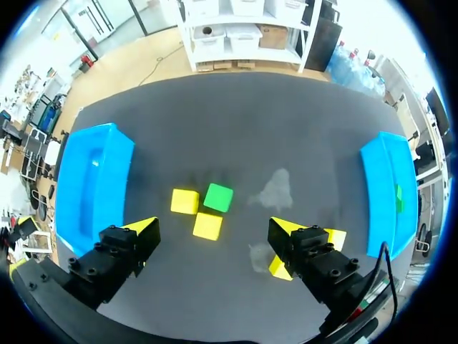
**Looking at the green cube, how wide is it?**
33 millimeters.

